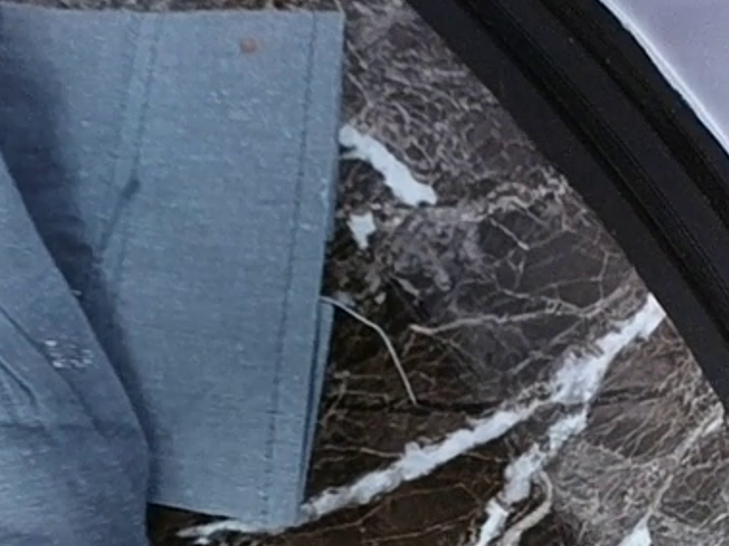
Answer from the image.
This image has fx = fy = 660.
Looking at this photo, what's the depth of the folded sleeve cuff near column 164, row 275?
139 mm from the camera.
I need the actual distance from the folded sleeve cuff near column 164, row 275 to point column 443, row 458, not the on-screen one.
Around 72 mm, point to point.
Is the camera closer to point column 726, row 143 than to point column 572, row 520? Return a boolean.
false
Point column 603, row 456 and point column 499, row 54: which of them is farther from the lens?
I'd go with point column 499, row 54.
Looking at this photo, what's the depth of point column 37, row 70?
Its depth is about 147 mm.
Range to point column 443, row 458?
I'd estimate 135 mm.
